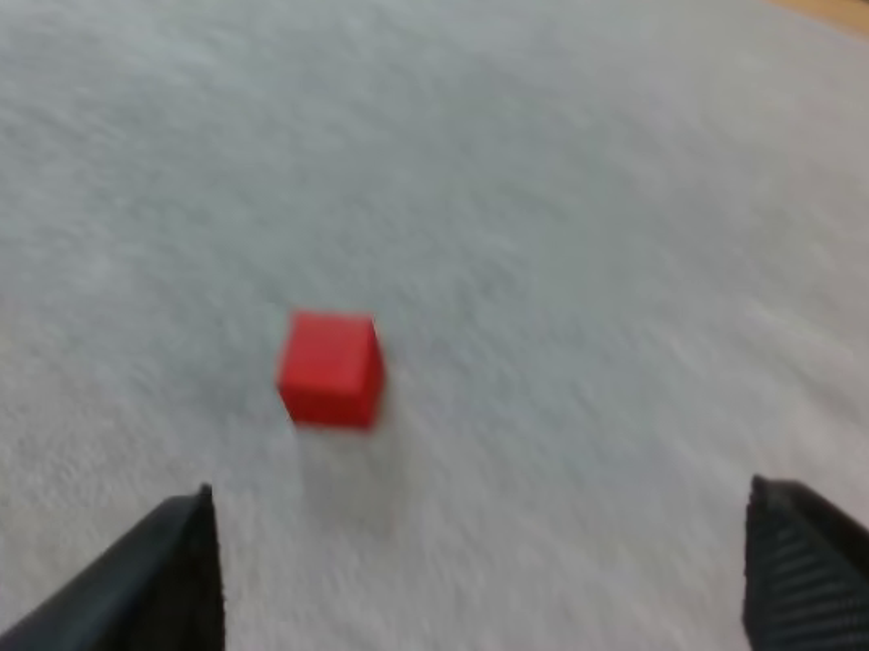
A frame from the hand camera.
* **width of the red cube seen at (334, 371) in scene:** 2.0 in
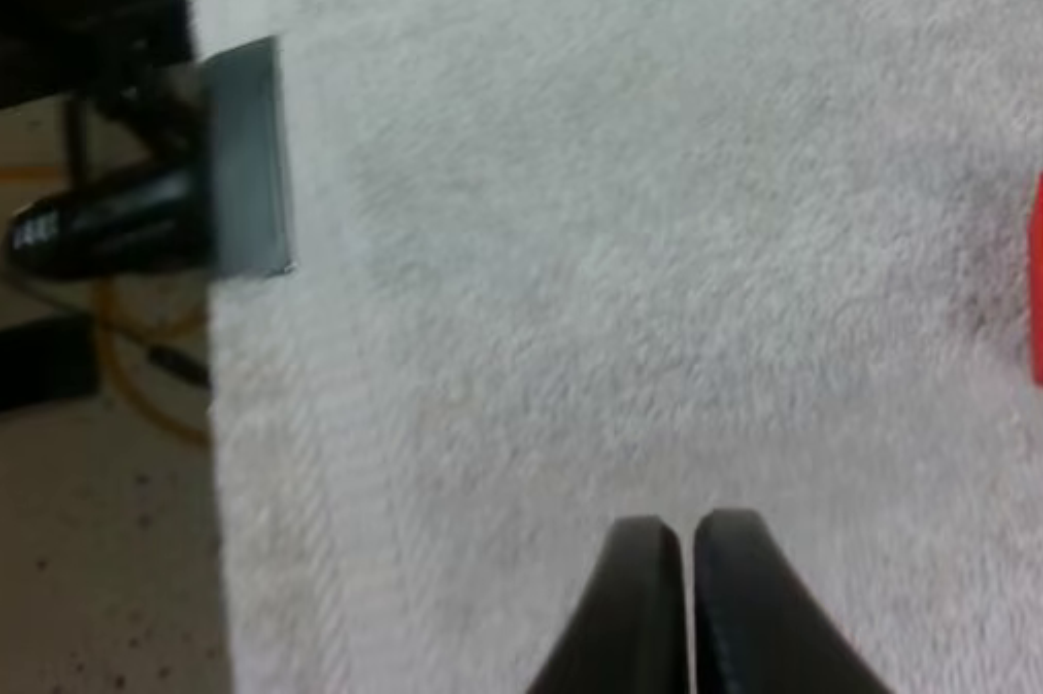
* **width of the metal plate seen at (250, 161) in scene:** 0.8 in
